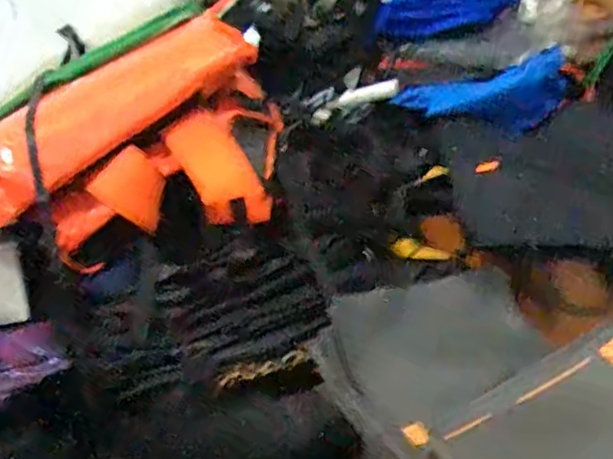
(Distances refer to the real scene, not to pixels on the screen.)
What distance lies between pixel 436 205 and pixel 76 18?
34.90 inches

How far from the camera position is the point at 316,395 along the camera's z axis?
3.179ft

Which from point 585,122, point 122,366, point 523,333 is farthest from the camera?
point 585,122

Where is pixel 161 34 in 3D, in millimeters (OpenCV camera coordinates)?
(-221, -295, 943)

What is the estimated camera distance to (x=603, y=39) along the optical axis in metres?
1.306

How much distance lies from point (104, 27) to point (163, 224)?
0.722m

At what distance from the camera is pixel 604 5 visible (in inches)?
50.71

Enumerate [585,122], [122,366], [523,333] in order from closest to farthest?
[122,366] < [523,333] < [585,122]

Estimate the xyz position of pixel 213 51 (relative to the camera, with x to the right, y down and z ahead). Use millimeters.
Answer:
(-144, -273, 952)

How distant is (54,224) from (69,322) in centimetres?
15.0

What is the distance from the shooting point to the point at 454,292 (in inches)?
42.81

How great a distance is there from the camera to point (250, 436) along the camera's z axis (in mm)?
936

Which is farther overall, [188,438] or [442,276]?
[442,276]

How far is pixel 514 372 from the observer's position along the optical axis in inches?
41.79

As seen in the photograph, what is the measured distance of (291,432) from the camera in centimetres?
95.3

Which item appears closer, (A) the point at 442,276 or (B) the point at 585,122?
(A) the point at 442,276

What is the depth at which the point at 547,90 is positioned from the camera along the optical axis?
4.187 feet

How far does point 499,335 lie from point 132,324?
0.630m

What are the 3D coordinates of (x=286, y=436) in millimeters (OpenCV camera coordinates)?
(-31, 329, 950)

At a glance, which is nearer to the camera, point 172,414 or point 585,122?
point 172,414

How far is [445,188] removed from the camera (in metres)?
1.096

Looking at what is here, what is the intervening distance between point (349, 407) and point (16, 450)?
50.4 cm

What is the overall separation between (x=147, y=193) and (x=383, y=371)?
0.489 meters
